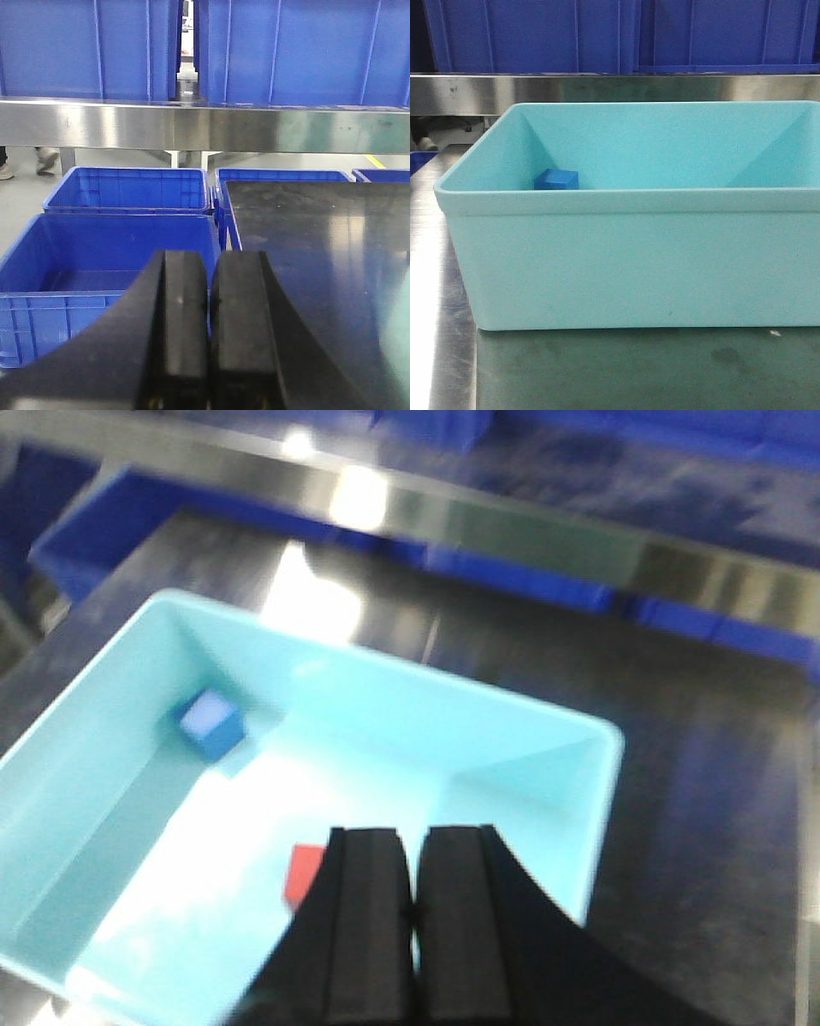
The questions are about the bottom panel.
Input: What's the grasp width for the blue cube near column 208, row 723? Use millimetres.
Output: ~41 millimetres
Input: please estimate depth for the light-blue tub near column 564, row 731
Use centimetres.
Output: ~38.3 centimetres
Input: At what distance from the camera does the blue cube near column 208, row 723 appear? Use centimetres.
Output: ~45.8 centimetres
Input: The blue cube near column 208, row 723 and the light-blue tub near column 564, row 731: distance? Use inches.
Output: ~9.8 inches
